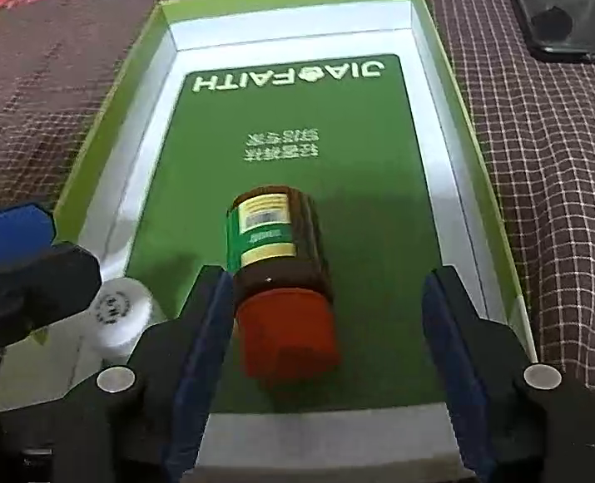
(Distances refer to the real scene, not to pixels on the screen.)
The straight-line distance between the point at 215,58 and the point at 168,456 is 244 mm.
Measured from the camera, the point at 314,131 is 226 mm away.
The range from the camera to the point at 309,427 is 146 mm.
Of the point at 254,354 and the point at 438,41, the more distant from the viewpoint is the point at 438,41.
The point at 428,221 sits 186 mm from the camera.
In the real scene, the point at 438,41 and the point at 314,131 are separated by 68 mm, point to point.
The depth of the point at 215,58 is 274 mm.
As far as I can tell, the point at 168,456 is 73 mm from the camera.
